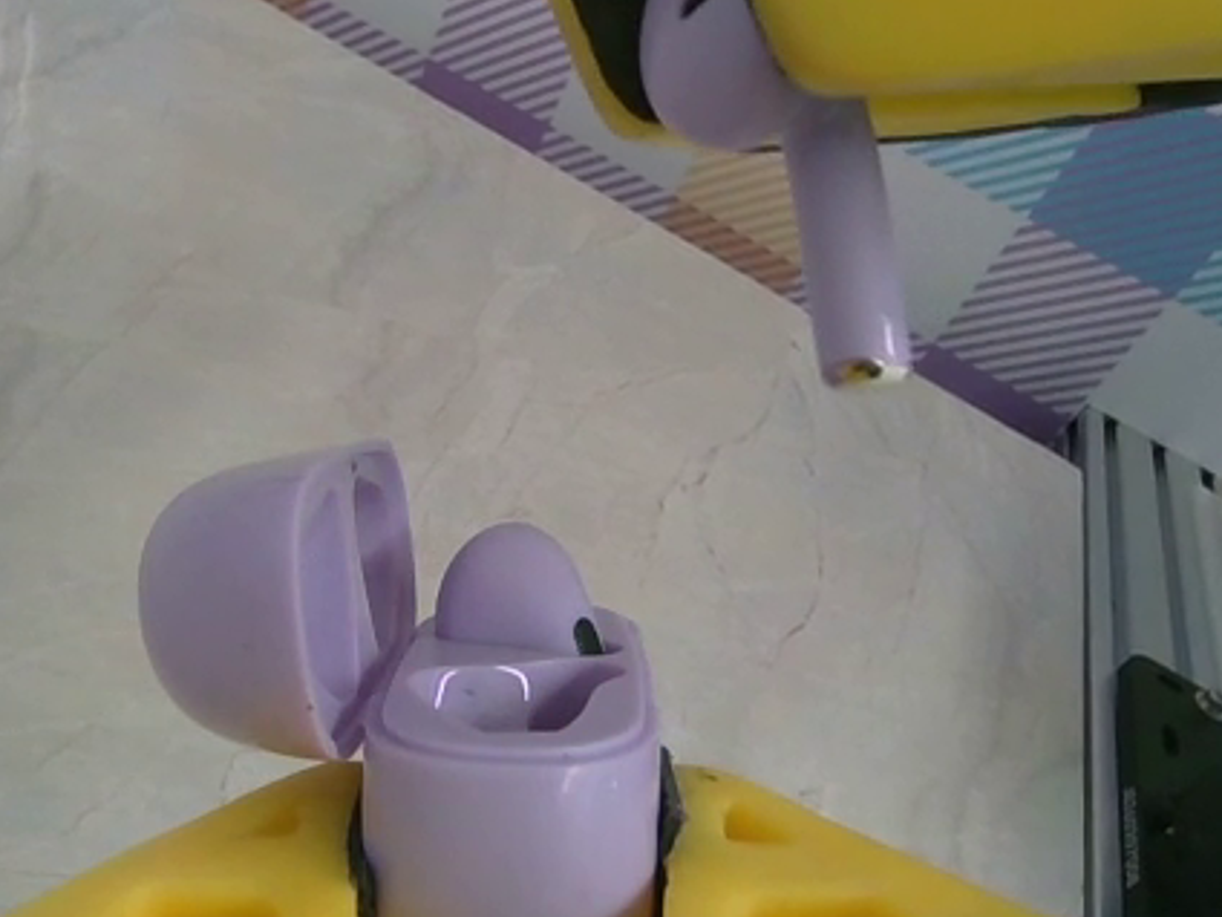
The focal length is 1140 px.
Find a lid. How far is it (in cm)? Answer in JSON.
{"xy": [278, 569], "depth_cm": 7.2}
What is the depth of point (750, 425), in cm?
50.2
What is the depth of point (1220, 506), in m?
0.610
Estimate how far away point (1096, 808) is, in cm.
39.9
